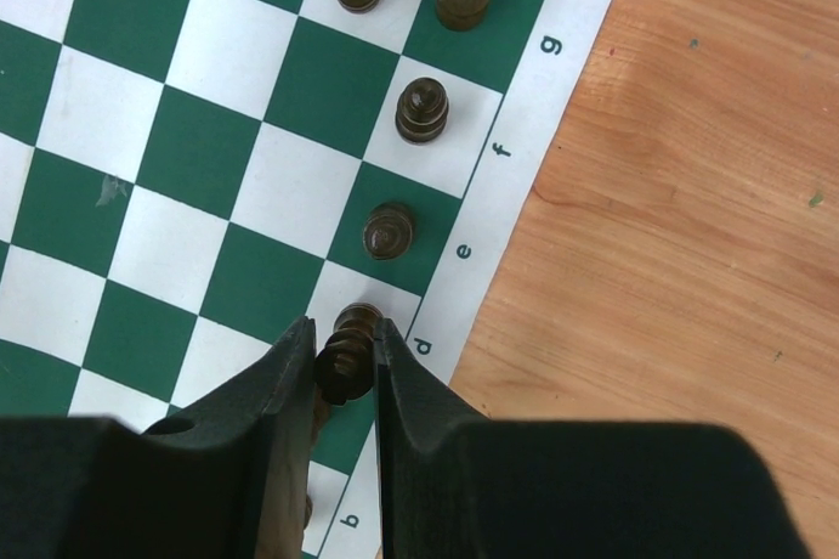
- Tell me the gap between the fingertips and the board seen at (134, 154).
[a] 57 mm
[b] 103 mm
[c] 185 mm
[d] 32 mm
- b
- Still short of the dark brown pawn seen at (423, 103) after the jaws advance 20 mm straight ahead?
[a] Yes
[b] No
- a
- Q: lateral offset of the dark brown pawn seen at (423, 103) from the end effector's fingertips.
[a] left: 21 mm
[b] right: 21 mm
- b
